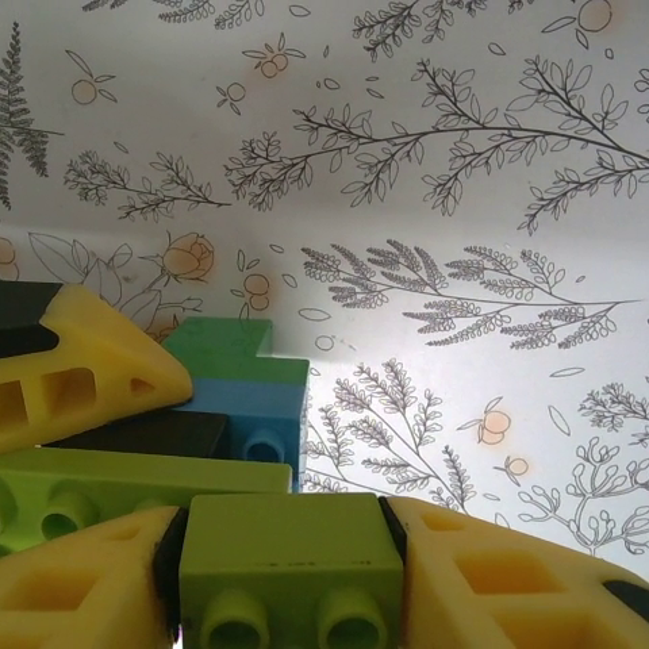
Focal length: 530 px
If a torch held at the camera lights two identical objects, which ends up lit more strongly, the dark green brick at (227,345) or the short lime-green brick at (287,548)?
the short lime-green brick
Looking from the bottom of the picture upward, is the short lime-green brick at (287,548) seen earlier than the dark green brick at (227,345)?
yes
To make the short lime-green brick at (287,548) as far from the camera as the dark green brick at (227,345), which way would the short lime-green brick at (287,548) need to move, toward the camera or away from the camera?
away from the camera
